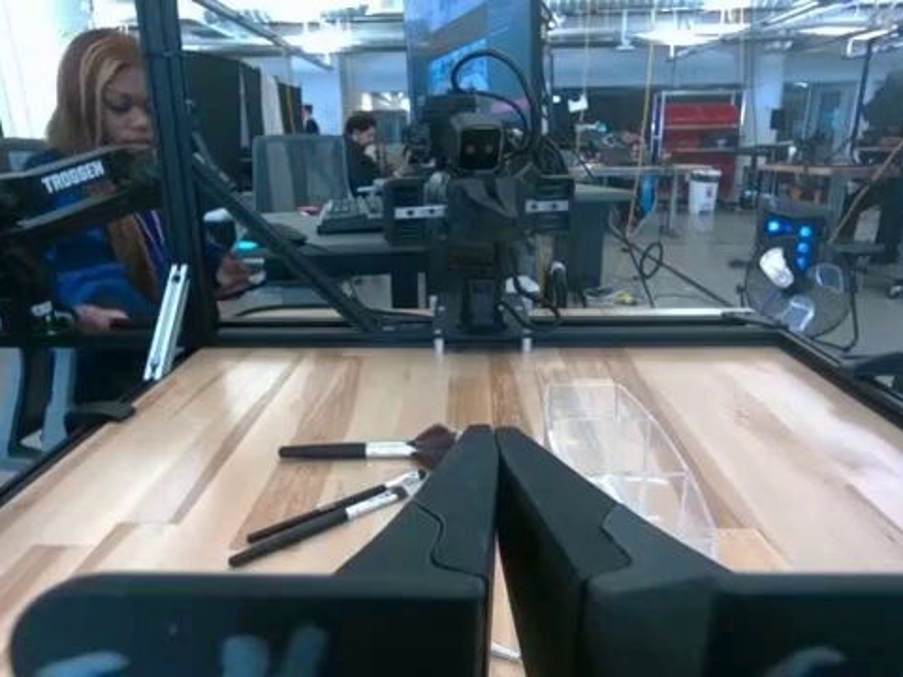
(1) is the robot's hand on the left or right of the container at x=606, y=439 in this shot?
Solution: left
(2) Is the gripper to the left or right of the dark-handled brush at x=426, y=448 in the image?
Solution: right
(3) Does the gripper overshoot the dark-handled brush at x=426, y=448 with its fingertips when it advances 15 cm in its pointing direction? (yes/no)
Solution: no
